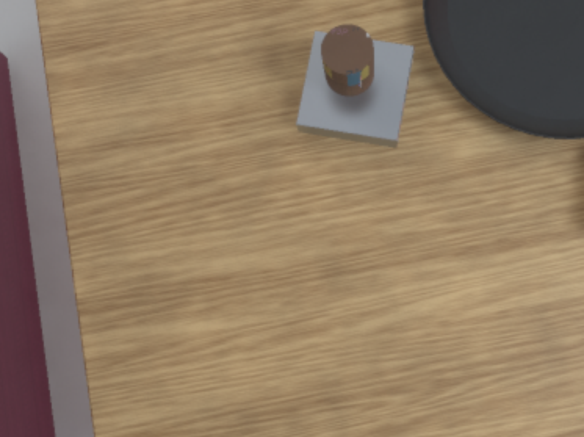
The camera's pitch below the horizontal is 76°.
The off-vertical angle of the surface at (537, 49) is 90°.
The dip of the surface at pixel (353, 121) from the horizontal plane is 0°.
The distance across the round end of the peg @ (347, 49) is 3.5 centimetres.
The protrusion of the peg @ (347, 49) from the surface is 3.7 centimetres.
